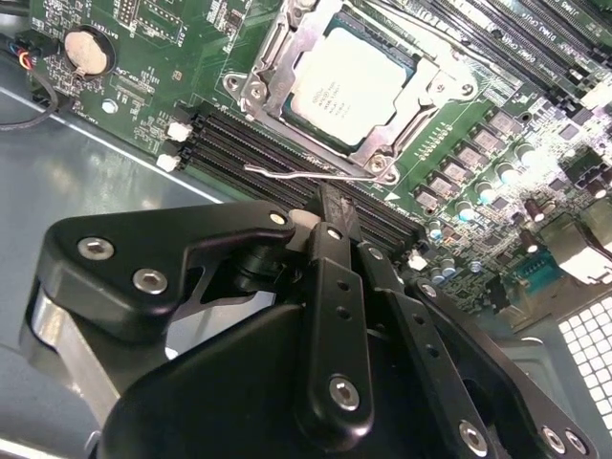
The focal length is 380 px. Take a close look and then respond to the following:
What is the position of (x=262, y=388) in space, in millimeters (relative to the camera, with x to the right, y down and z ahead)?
(-7, 28, 65)

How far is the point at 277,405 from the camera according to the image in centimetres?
6.3

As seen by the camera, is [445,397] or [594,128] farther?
[594,128]

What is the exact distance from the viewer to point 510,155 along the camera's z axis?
191 millimetres

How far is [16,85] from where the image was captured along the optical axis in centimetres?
19.9

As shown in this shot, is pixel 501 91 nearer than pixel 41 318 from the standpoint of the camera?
No

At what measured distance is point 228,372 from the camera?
65mm

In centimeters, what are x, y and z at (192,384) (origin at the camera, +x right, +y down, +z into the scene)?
(-1.8, 2.5, 6.0)

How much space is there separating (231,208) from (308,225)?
0.106ft

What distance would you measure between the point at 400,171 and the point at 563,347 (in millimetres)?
128

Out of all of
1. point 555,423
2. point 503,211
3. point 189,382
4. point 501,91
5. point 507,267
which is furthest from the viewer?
point 507,267

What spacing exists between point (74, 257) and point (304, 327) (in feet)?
0.149

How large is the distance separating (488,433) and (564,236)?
0.563 ft

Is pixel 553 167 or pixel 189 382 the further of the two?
pixel 553 167

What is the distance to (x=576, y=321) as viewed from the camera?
0.656ft

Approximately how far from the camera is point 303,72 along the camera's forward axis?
171 millimetres

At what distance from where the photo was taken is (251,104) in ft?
0.616

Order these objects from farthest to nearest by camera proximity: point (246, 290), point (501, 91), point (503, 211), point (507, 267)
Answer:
point (507, 267) > point (503, 211) > point (501, 91) > point (246, 290)

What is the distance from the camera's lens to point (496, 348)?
0.103m

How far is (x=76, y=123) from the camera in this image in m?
0.206

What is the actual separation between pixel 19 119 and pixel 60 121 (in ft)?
0.059

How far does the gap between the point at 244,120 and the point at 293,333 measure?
14.4cm

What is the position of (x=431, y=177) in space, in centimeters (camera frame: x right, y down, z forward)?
(6.8, -2.7, 20.1)
